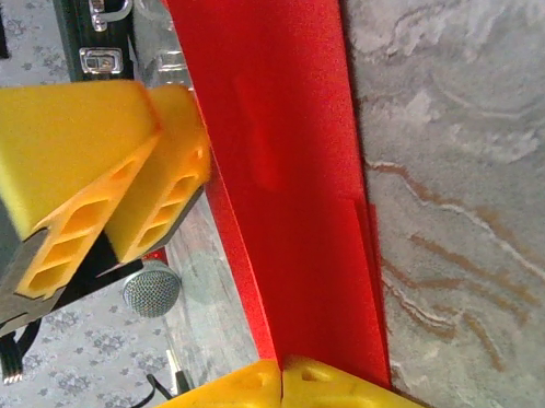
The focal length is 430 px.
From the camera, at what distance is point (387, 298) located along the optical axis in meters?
0.079

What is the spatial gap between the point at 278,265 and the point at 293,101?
3.4cm

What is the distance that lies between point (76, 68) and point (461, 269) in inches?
18.63

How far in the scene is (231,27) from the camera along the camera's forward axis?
0.307 feet

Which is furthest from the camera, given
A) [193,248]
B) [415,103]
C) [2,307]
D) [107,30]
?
[107,30]

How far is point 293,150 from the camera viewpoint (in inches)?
3.47

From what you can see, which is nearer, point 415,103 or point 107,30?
point 415,103

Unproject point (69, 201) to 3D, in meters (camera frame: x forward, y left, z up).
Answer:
(0.091, 0.043, 0.000)

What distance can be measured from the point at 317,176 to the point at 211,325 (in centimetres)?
21.1

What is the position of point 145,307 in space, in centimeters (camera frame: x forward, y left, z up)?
(37.9, 11.3, -9.3)

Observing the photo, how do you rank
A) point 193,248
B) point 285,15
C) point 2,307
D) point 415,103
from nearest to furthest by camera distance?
point 415,103 < point 285,15 < point 2,307 < point 193,248

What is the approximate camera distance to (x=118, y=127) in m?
0.098

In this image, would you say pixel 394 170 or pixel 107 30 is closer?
pixel 394 170

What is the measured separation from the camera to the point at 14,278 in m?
0.098

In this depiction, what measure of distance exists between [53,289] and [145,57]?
12.76 inches

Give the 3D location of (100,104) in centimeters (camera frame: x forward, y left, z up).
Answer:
(9.8, 3.9, 2.3)

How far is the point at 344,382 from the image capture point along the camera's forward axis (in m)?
0.076

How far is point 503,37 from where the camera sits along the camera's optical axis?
49 mm

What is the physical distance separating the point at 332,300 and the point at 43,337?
72.7cm

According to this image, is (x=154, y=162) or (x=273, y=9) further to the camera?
(x=154, y=162)

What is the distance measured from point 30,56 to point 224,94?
674 millimetres

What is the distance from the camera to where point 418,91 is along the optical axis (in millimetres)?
64

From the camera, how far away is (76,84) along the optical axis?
0.318 feet
